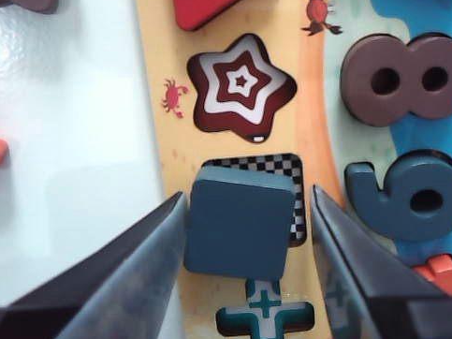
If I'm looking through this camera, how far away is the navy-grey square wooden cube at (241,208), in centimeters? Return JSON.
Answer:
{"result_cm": 11.6}
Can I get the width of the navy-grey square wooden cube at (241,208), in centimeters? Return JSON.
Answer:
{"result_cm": 2.8}
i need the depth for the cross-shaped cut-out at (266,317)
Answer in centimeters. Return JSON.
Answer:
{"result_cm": 16.4}
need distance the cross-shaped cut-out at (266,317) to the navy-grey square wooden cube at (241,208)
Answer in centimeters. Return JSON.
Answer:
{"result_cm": 7.0}
